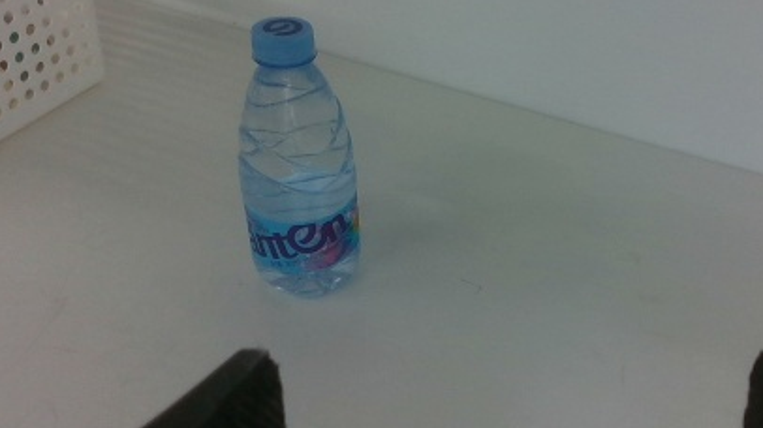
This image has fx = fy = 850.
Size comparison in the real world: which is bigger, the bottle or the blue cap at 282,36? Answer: The bottle
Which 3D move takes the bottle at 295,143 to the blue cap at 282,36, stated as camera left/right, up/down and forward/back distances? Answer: 0.2 centimeters to the left, 5.3 centimeters up, 2.2 centimeters back
